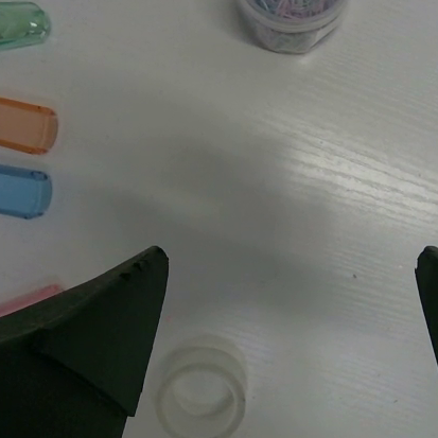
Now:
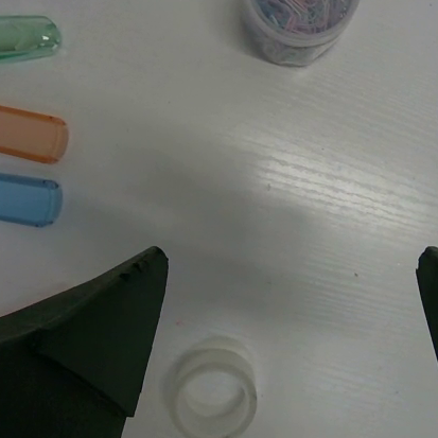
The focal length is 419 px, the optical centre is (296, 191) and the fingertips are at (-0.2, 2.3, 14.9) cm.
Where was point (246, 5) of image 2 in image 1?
out of view
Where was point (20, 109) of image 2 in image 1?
[9, 99]
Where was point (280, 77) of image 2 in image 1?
[277, 66]
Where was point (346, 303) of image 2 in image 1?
[344, 306]
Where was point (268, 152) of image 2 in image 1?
[264, 145]
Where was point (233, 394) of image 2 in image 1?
[222, 394]
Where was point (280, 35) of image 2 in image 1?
[270, 20]
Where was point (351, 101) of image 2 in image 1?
[353, 91]
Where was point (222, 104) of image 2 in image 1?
[215, 94]
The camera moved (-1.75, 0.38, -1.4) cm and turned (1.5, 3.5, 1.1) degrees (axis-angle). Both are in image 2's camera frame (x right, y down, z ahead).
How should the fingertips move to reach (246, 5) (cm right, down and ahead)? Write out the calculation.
Match in image 1: out of view, so can't triangulate
Depth: about 20.9 cm
Right of the camera = (x - centre x) * depth / focal length = (246 - 296) * 20.9 / 419 = -2.5 cm
Down from the camera = (y - centre y) * depth / focal length = (5 - 191) * 20.9 / 419 = -9.3 cm
From the fingertips = (right, down, depth) - fingertips = (-2.5, -9.3, 20.9) - (-0.2, 2.3, 14.9) = (-2.3, -11.6, 6.0) cm
Between the fingers? no
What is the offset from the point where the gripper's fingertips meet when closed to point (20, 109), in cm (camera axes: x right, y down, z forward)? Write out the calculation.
Match in image 1: (9, 99)
Lens distortion: small
With the camera's turn undone = (9, 99) rotated by (-1.5, -3.5, -1.1) degrees = (-30, 113)
Shift in x = -30 - 20 = -50 px
Pixels from centre = -30 - 296 = -326 px
Depth = (focal length * move right - pixels from centre * move ahead) / shift = (419 * (-1.75) - (-326) * (-1.4)) / (-50) = (-733.25 - 456.4) / (-50) = -1189.65 / (-50) = 23.8 cm
Right of the camera: about -15.9 cm
Down from the camera: about -4.7 cm
From the fingertips = (right, down, depth) - fingertips = (-15.9, -4.7, 23.8) - (-0.2, 2.3, 14.9) = (-15.7, -7.0, 8.9) cm
Between the fingers? no
